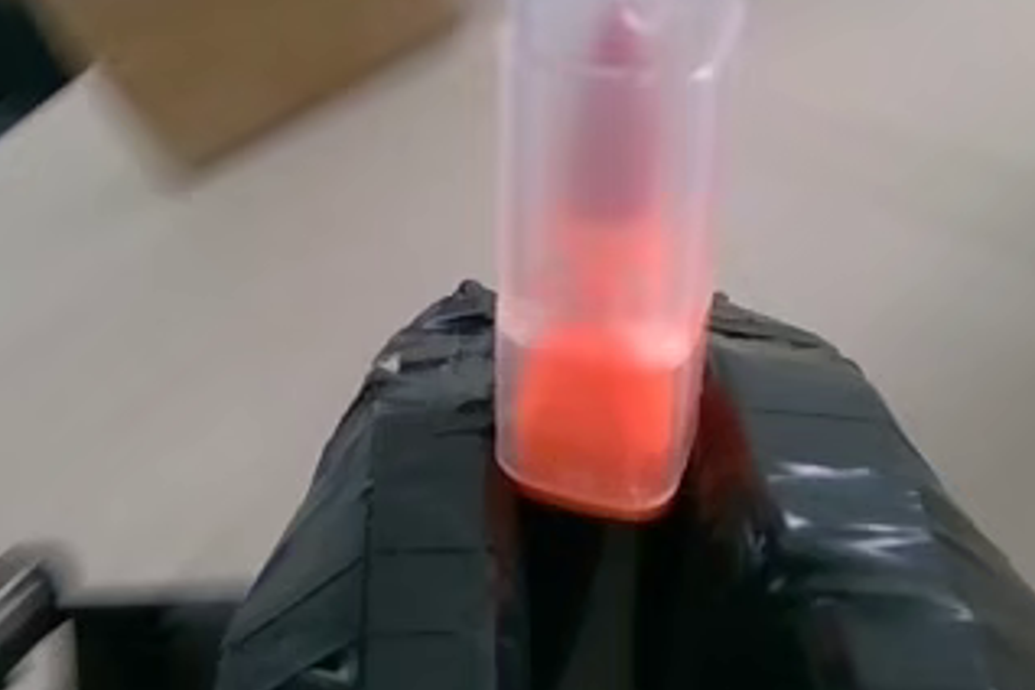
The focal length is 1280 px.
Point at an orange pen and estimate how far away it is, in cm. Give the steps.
Position in the image: (623, 167)
Endpoints: (503, 178), (714, 188)
Apparent size = sqrt((714 - 503)^2 + (188 - 178)^2) = 211 px
Actual size: about 1.1 cm
Depth = focal length * actual size / apparent size = 1280 * 1.1 / 211 = 6.7 cm
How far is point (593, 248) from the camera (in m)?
0.06
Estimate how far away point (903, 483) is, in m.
0.07
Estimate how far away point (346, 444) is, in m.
0.07
